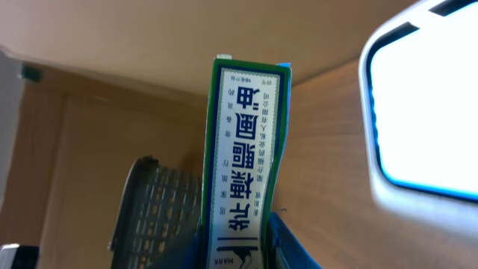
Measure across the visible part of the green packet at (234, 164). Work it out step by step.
Real span ≈ 2.5 cm
Endpoints: (203, 162), (278, 168)
Span in pixels = sqrt((278 - 203)^2 + (168 - 162)^2) = 75 px
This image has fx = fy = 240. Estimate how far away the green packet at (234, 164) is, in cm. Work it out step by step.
Depth = focal length * real span / span in pixels = 240 * 2.5 / 75 = 8.0 cm
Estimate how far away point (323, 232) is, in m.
0.291
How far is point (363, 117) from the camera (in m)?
0.269
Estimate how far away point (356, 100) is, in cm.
28.7
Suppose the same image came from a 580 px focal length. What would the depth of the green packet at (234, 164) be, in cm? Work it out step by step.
Depth = focal length * real span / span in pixels = 580 * 2.5 / 75 = 19.3 cm
